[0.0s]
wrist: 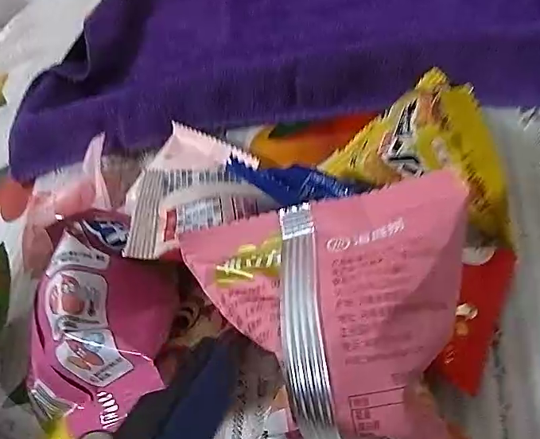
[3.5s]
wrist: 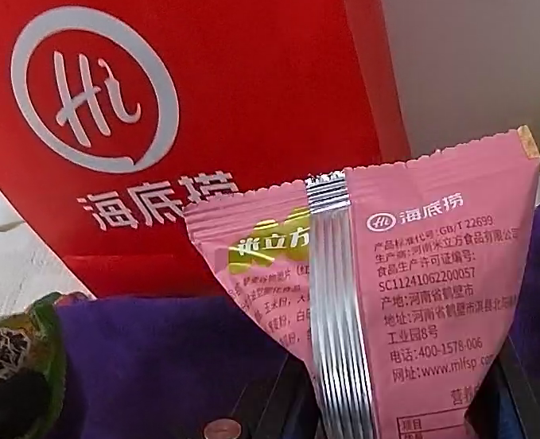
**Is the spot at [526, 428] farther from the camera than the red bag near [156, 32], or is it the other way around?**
the red bag near [156, 32]

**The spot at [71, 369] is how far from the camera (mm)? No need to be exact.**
284 millimetres

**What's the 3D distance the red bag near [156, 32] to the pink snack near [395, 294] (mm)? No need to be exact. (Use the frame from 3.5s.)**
133 millimetres

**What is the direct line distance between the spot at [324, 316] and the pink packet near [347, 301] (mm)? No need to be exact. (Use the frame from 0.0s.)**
6 millimetres

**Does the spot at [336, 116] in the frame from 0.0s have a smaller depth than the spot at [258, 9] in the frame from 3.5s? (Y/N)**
N

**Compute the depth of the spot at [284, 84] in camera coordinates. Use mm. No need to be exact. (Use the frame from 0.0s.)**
227 millimetres

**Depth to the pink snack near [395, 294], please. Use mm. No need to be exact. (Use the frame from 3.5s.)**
85 millimetres

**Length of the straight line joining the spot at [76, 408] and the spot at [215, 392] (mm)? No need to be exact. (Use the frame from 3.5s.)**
97 millimetres

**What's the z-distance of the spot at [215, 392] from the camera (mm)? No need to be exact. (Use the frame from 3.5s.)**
252 millimetres

